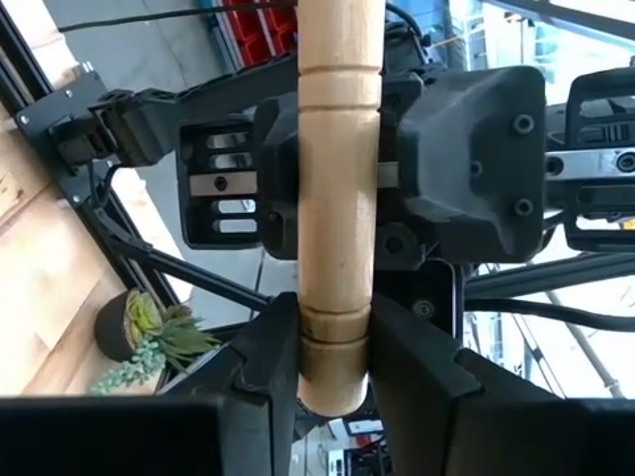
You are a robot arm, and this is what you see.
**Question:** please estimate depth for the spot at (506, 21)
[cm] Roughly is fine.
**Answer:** ~402 cm

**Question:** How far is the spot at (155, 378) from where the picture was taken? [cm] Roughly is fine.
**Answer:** ~65 cm

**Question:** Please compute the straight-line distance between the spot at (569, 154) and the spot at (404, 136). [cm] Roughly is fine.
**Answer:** ~9 cm

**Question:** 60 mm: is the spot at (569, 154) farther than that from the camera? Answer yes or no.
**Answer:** yes

